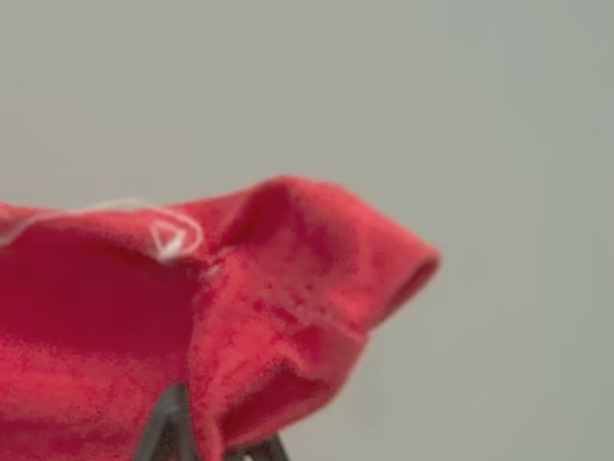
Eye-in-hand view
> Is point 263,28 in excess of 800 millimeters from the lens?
no
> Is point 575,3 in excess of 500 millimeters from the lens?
no
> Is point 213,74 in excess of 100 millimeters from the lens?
yes
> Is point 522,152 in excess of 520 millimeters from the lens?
no
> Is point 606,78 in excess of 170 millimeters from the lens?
yes
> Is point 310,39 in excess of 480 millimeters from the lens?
no
